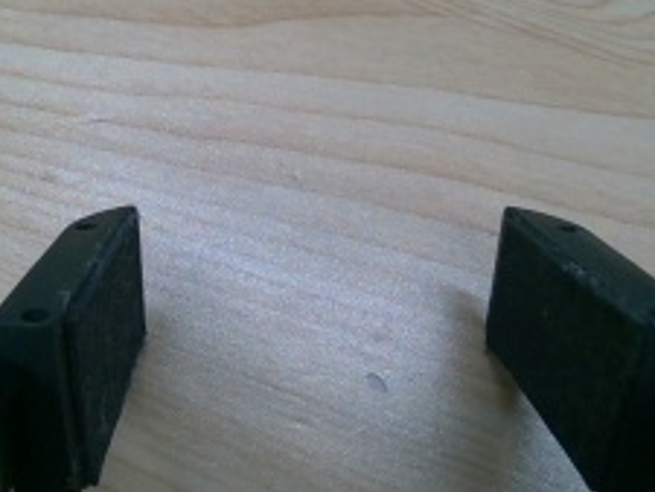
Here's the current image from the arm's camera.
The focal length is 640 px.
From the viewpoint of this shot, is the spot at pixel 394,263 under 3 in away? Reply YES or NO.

NO

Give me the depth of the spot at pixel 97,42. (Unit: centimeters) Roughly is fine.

14 cm

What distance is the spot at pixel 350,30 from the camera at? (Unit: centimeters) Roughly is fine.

15 cm

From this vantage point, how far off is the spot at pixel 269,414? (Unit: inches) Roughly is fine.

4 in

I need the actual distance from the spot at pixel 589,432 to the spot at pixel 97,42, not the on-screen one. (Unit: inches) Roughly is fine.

5 in

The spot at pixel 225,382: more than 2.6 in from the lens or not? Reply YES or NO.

YES

